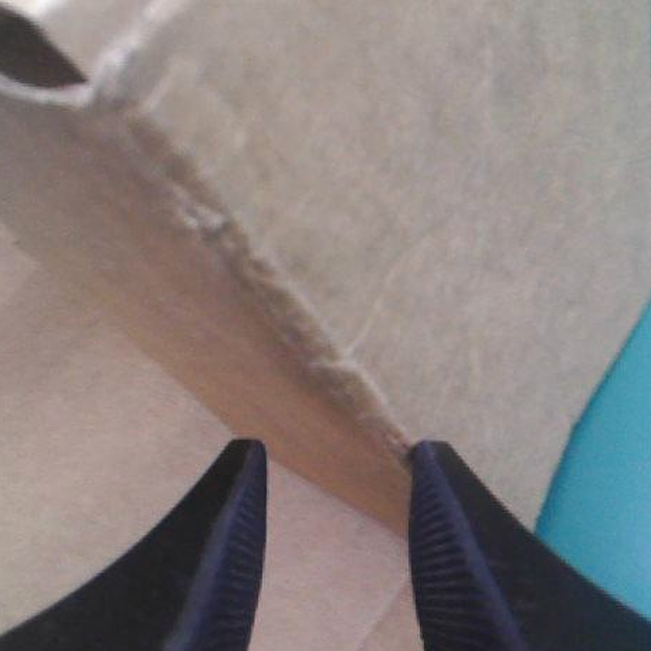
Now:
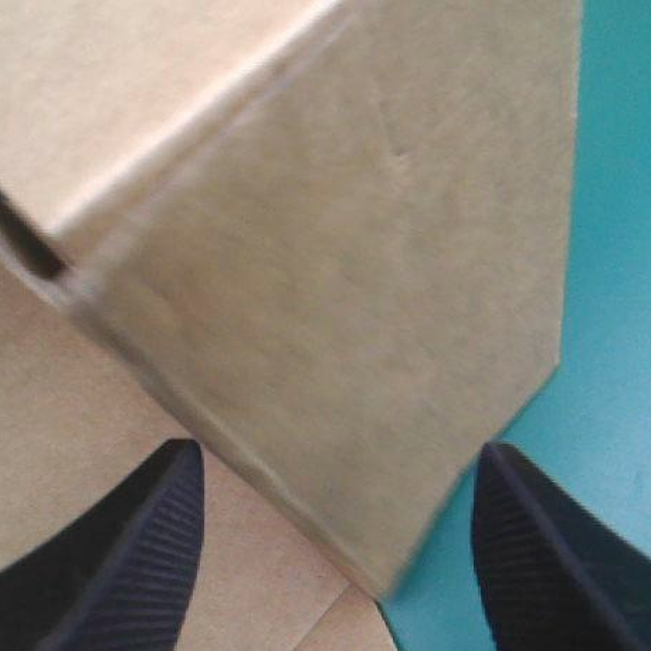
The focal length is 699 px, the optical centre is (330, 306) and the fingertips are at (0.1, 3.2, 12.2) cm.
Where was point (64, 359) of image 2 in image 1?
[129, 358]
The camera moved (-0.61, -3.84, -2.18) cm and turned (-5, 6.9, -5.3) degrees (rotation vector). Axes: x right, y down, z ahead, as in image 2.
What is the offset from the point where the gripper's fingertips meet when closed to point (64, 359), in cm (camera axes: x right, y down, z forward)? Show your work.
Match in image 1: (129, 358)
Lens distortion: small
Without the rotation = (129, 358) rotated by (5, -6.9, 5.3) degrees = (33, 274)
Shift in y = 274 - 359 = -85 px
Pixels from centre = 274 - 306 = -32 px
Depth = (focal length * move down - pixels from centre * move ahead) / shift = (699 * (-3.84) - (-32) * (-2.18)) / (-85) = (-2684.16 - 69.76) / (-85) = -2753.92 / (-85) = 32.4 cm
Right of the camera = (x - centre x) * depth / focal length = (64 - 330) * 32.4 / 699 = -12.3 cm
Down from the camera = (y - centre y) * depth / focal length = (359 - 306) * 32.4 / 699 = 2.5 cm
Offset = (right, down, depth) - fingertips = (-12.3, 2.5, 32.4) - (0.1, 3.2, 12.2) = (-12.4, -0.7, 20.2) cm
Between the fingers? no
